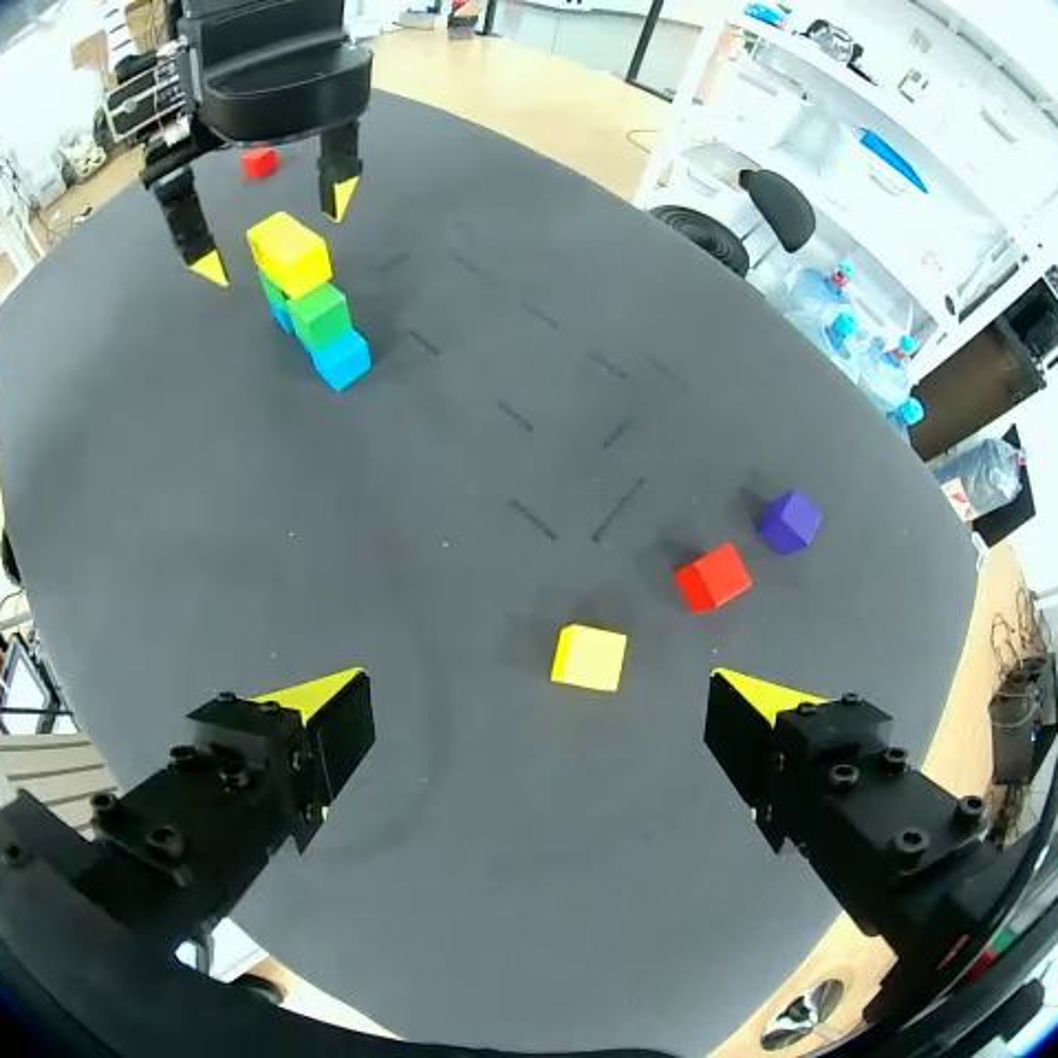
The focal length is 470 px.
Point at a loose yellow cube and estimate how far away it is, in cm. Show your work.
Pixel: (589, 655)
Opposite edges: (582, 689), (595, 628)
Apparent size = sqrt((595 - 582)^2 + (689 - 628)^2) = 62 px
Actual size: about 3.2 cm
Depth = focal length * actual size / apparent size = 470 * 3.2 / 62 = 24.3 cm
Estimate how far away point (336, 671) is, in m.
0.229
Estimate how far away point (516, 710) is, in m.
0.244
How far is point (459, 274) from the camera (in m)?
0.337
